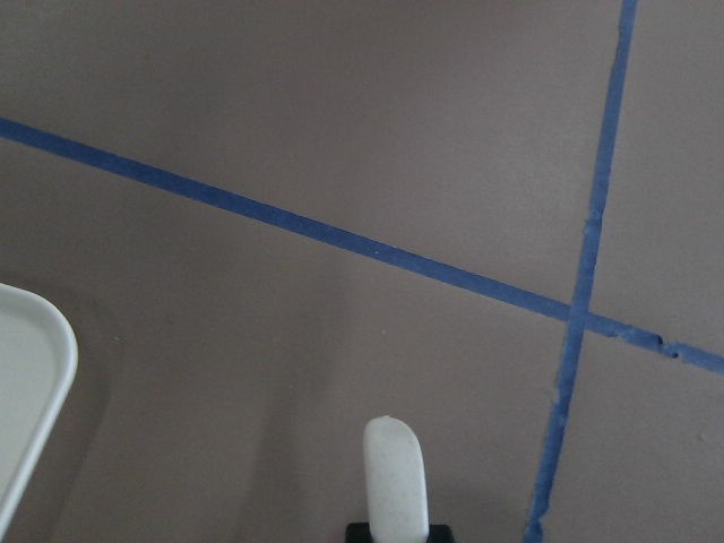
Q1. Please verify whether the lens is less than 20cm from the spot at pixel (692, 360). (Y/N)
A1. N

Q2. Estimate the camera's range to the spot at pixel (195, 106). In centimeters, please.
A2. 28.5cm

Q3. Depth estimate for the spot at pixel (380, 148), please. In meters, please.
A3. 0.293m

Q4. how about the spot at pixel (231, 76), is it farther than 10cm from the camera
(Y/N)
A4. Y

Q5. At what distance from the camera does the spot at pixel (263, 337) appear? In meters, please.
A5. 0.258m

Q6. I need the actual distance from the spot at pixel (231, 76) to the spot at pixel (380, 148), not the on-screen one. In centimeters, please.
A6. 9.2cm

